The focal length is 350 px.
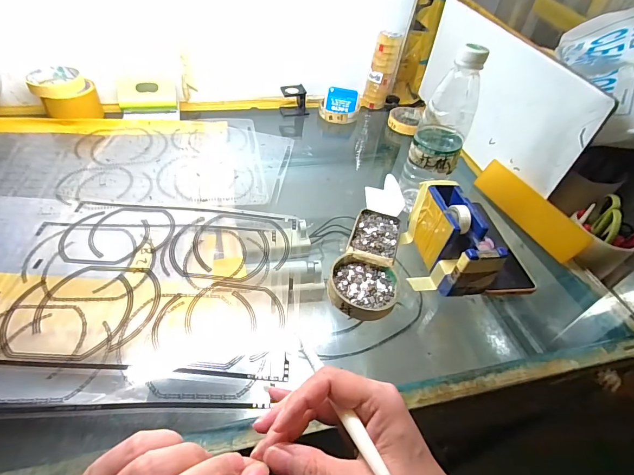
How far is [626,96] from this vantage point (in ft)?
1.516

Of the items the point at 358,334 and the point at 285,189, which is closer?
the point at 358,334

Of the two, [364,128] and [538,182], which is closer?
[538,182]

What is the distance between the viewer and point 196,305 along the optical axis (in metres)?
0.370

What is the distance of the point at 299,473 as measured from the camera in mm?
198

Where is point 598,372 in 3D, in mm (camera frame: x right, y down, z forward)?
(310, 150, 409)

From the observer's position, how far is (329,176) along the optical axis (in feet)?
2.896

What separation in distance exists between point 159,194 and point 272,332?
272mm

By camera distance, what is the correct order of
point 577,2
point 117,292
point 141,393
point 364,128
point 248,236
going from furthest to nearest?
point 364,128, point 577,2, point 248,236, point 117,292, point 141,393

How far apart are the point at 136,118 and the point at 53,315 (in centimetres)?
42.0

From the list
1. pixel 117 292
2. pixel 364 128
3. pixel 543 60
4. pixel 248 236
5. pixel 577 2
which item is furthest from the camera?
pixel 364 128

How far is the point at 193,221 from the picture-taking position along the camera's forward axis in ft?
1.510

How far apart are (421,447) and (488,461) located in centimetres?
101.7

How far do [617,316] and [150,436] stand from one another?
539mm

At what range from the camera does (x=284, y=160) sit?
0.596 metres

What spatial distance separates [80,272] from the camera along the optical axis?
39.0 centimetres

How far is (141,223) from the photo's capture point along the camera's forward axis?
44.9 cm

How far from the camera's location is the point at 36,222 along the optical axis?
42.9 centimetres

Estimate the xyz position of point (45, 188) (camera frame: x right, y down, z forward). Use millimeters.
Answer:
(-382, -69, 478)

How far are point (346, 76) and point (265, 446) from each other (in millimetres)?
799

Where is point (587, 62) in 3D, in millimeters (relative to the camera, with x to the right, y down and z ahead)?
(372, -243, 501)

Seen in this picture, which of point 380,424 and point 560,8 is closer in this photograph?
point 380,424

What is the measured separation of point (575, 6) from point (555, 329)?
1.846 feet
